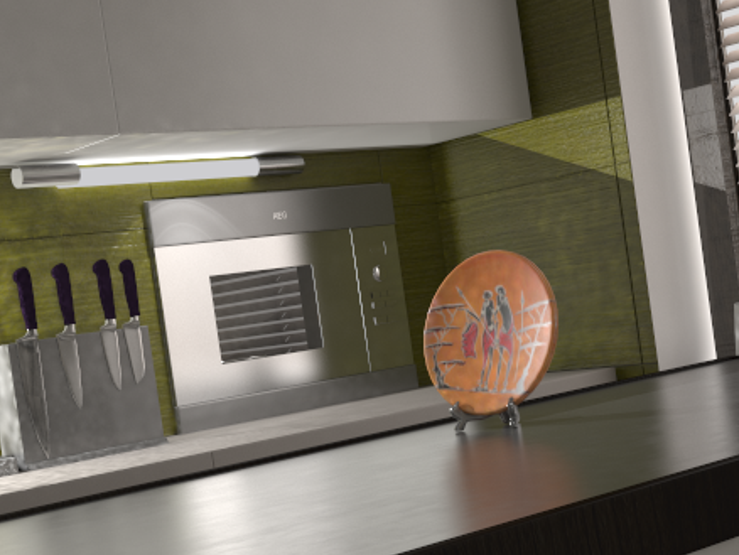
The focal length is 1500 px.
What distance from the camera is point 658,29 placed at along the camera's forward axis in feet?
10.5

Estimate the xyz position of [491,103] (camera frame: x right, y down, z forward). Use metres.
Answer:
(0.25, -0.36, 3.17)

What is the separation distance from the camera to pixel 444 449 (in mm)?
1478

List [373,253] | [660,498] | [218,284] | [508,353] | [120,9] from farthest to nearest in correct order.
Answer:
[373,253], [218,284], [120,9], [508,353], [660,498]

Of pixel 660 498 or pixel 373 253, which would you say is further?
pixel 373 253

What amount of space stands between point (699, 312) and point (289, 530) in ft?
7.47

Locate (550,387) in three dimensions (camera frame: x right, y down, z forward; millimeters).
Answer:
(361, 220, 3005)

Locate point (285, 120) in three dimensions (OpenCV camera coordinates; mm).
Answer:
(-155, -289, 2788)

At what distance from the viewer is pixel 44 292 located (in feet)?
9.12

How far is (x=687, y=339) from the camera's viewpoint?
10.4 feet

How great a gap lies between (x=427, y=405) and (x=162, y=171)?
70cm

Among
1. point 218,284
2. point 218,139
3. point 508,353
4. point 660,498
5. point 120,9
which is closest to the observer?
point 660,498

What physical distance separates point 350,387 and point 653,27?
99 centimetres

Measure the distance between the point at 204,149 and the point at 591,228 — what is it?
84cm

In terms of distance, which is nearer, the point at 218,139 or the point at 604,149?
the point at 218,139

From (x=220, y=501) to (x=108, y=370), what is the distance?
1427mm

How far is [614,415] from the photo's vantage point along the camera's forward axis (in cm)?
158

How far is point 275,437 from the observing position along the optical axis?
8.27ft

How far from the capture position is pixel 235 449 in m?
2.46

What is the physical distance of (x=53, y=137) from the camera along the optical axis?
2.45 metres

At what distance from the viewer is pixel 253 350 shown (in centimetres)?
308

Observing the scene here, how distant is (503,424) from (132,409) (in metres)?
1.19

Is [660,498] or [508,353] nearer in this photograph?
[660,498]
